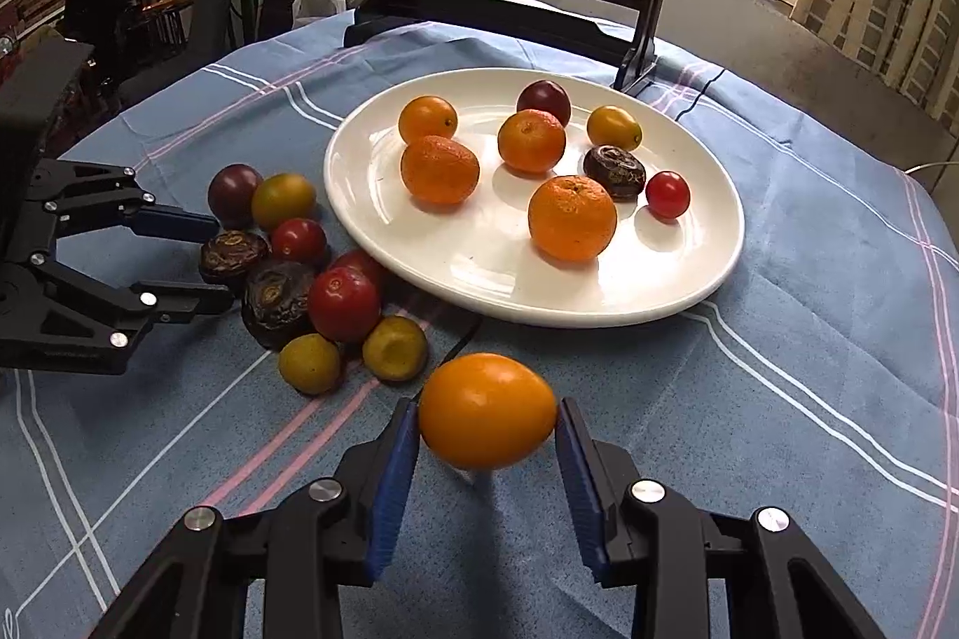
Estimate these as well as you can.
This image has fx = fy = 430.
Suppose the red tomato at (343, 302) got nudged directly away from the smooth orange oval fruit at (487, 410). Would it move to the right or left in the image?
left
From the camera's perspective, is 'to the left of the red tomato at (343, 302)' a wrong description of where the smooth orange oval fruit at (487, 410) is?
yes
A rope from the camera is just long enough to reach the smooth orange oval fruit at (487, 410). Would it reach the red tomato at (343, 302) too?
no
